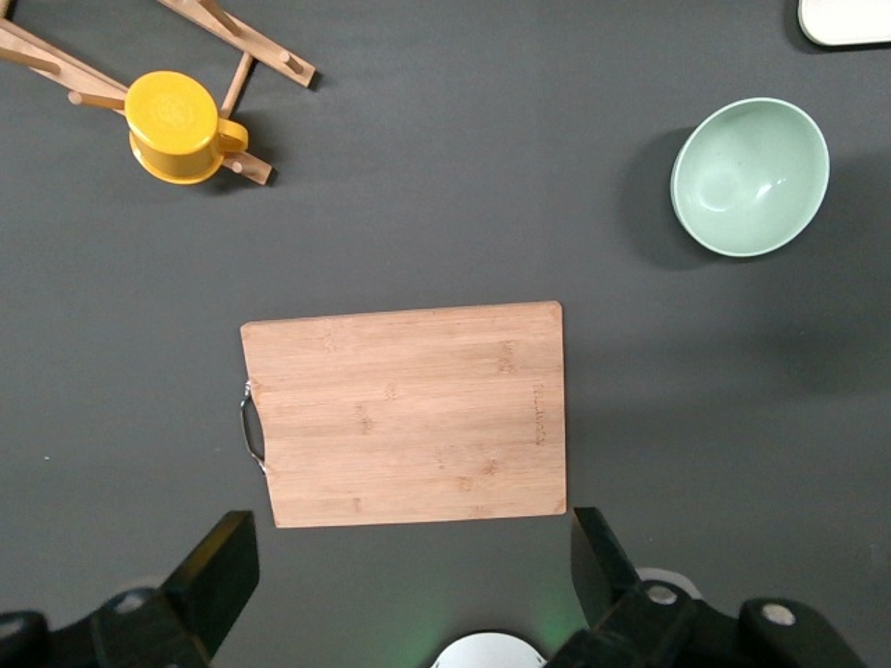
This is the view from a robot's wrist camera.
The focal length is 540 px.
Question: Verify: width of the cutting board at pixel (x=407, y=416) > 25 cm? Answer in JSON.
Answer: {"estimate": true}

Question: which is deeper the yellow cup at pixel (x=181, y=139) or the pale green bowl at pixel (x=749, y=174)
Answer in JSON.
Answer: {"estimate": "pale green bowl"}

